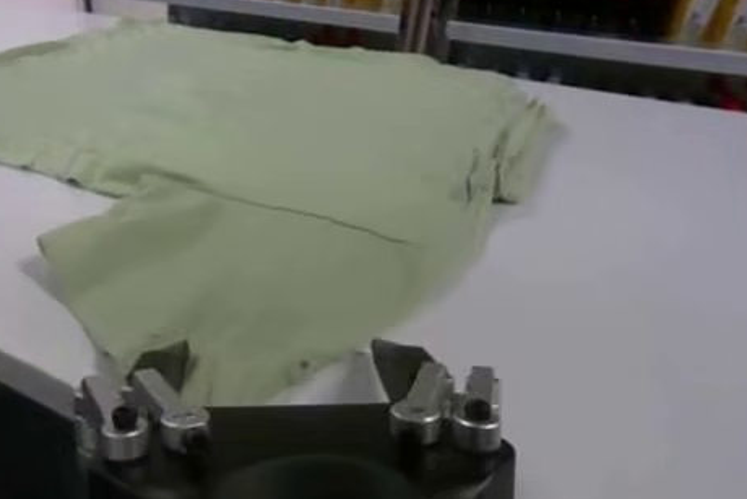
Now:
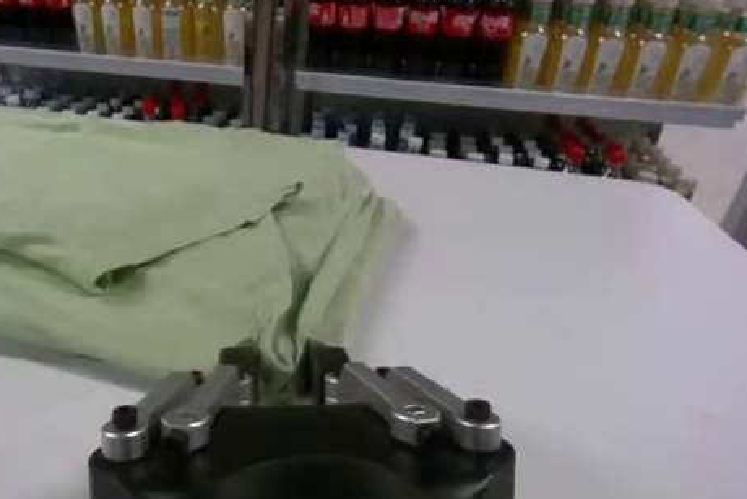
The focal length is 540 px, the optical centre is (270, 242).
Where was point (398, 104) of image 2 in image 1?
[547, 58]
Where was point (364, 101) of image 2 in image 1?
[512, 53]
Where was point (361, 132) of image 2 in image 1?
hidden
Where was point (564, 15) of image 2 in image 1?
out of view
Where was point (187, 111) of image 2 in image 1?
hidden
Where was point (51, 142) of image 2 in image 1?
[269, 63]
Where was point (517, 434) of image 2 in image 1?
[608, 247]
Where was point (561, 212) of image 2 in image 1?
[683, 138]
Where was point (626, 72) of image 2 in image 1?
out of view
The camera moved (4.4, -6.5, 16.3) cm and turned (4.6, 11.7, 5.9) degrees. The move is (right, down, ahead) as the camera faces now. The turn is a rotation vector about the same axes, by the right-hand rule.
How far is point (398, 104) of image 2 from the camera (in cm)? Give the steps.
Match in image 1: (547, 58)
Lens distortion: small
Without the rotation = (547, 58) rotated by (-4.6, -11.7, -5.9) degrees = (399, 97)
Disparity in y = 97 - 104 = -7 px, too small to triangulate
Estimated depth ≈ 136.3 cm
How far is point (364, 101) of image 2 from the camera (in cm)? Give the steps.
Match in image 1: (512, 53)
Lens distortion: small
Without the rotation = (512, 53) rotated by (-4.6, -11.7, -5.9) degrees = (369, 94)
Disparity in y = 94 - 101 = -7 px, too small to triangulate
Estimated depth ≈ 138.5 cm
